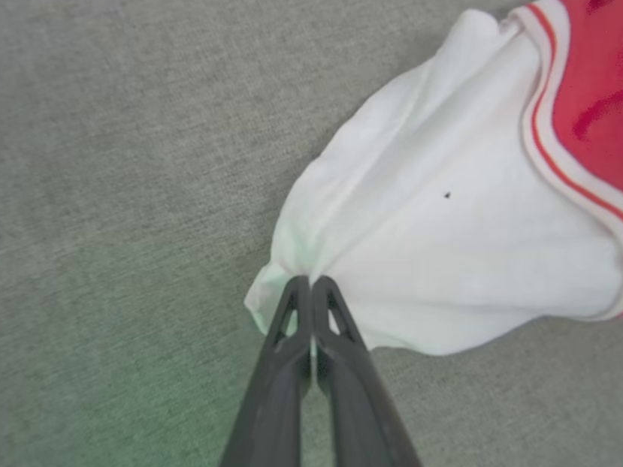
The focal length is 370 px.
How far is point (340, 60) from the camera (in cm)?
15.1
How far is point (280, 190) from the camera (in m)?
0.134
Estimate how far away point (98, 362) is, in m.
0.113
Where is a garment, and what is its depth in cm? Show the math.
Position in the image: (550, 179)
Edges: (497, 23), (555, 314)
Span in the image = sqrt((555 - 497)^2 + (314 - 23)^2) = 297 px
Real span: about 12.3 cm
Distance from the camera = focal length * real span / span in the image = 370 * 12.3 / 297 = 15.3 cm
